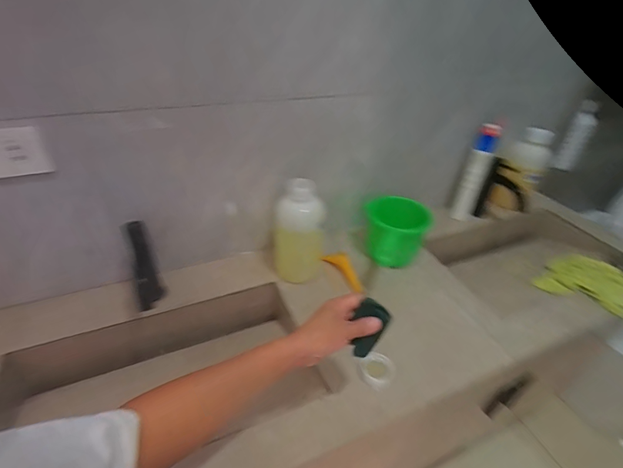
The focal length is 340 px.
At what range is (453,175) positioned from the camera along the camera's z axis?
2.886ft

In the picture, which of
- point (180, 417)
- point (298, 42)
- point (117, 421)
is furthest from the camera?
point (298, 42)

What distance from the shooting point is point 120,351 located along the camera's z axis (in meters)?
0.646

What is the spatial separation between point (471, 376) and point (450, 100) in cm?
58.0

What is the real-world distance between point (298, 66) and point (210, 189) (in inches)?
11.68

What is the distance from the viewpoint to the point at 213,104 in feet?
1.951

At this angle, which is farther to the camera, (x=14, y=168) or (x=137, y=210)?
(x=137, y=210)

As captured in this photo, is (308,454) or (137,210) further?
(137,210)

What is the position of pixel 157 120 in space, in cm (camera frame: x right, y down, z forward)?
(-26.2, -19.2, 57.4)

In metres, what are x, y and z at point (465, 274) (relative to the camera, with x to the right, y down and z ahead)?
(0.396, 0.105, 0.867)

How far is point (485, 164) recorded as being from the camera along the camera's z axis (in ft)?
2.803

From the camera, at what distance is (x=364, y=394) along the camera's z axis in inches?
20.71

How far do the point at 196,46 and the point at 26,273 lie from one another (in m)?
0.523

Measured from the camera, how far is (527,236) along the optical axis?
98.2 cm

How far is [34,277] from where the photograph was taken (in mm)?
637

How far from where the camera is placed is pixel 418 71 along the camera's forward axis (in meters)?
0.708

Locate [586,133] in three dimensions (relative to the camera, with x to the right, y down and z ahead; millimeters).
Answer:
(880, -320, 1079)

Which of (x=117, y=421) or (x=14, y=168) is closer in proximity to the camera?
(x=117, y=421)

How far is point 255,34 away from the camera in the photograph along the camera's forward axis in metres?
0.559

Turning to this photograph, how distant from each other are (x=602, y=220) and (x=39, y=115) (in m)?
1.621

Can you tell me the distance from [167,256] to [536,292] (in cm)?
82.6

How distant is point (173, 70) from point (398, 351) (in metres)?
0.583

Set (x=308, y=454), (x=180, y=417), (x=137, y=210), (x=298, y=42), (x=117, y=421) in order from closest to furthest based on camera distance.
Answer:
(x=117, y=421), (x=180, y=417), (x=308, y=454), (x=298, y=42), (x=137, y=210)
